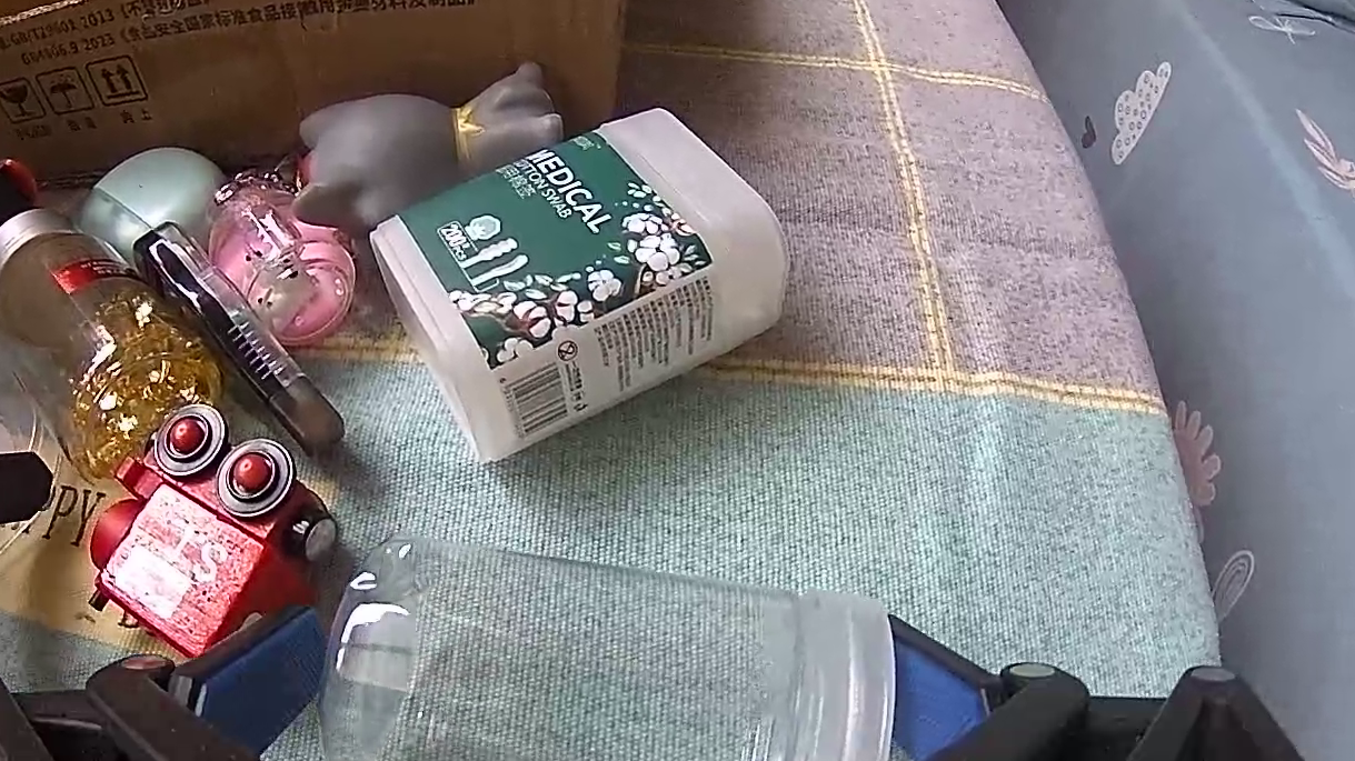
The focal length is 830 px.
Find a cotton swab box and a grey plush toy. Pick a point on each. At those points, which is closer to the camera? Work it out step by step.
Cotton swab box: at (577, 274), depth ≈ 17.6 cm
Grey plush toy: at (399, 152), depth ≈ 20.7 cm
Comparison: 17.6 < 20.7
Answer: cotton swab box
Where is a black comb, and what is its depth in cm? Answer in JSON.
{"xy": [243, 330], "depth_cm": 18.6}
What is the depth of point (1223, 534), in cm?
51.2
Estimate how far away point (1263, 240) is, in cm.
48.5
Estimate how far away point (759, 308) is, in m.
0.19
